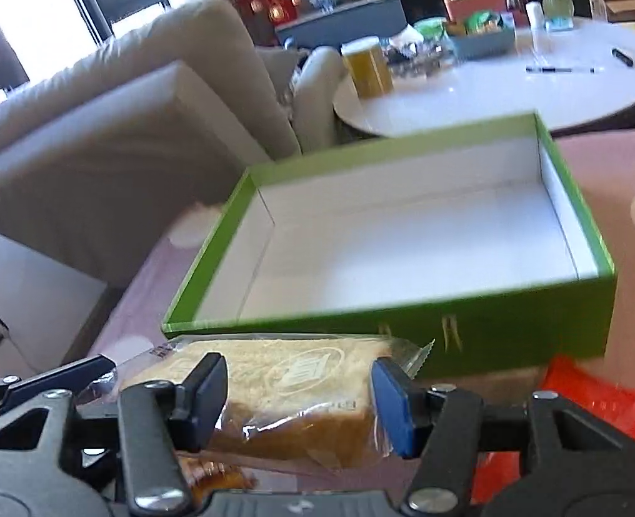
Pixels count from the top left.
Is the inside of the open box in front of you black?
No, it's white inside.
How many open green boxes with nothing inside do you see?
Just one.
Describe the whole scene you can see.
Your gripper is at a packaged piece of bread in clear plastic, next to an open, empty box on a pinkish surface. A shiny red package lies to the right. Behind them are a grey sofa and a round white table with assorted items on it.
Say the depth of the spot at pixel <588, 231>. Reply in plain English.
Along the camera's viewing axis, the spot at pixel <588, 231> is 24.9 cm out.
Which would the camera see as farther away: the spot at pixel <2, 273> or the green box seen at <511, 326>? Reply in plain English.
Comparing how far the spot at pixel <2, 273> and the green box seen at <511, 326> are from the camera, the farther is the spot at pixel <2, 273>.
